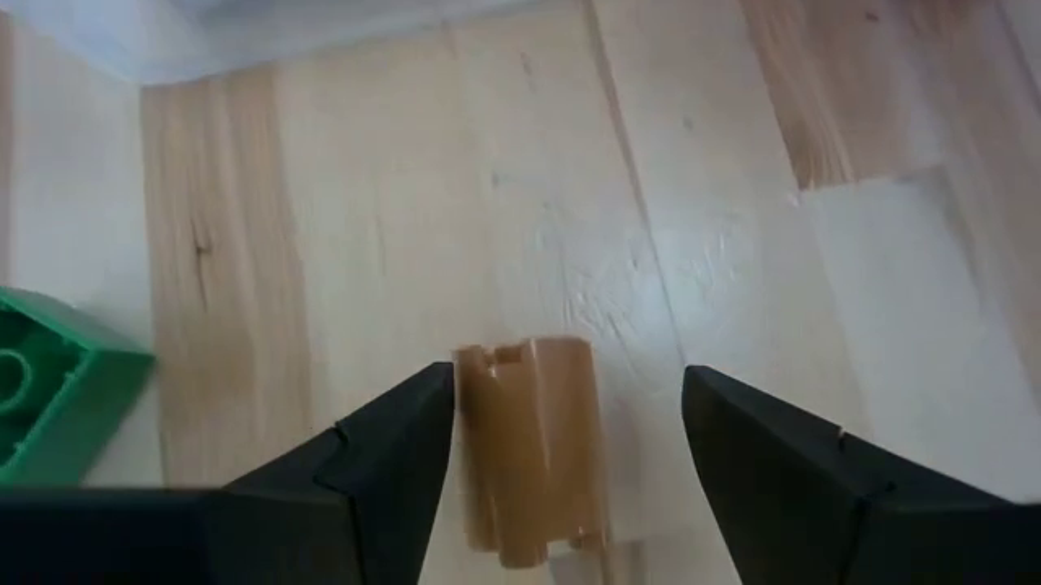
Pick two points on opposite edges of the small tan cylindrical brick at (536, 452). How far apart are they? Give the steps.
Physical size ≈ 3.0 cm
Edges: (463, 458), (600, 447)
Size in pixels = √((600 − 463)² + (458 − 447)²) = 137 px
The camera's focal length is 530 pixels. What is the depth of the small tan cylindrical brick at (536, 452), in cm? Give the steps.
Depth = focal length × physical size / size in pixels = 530 × 3.0 / 137 = 11.6 cm
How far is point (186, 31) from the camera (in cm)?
15.1
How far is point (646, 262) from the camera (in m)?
0.142
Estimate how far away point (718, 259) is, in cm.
14.3
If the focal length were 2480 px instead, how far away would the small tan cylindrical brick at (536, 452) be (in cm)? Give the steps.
Depth = focal length × physical size / size in pixels = 2480 × 3.0 / 137 = 54.3 cm
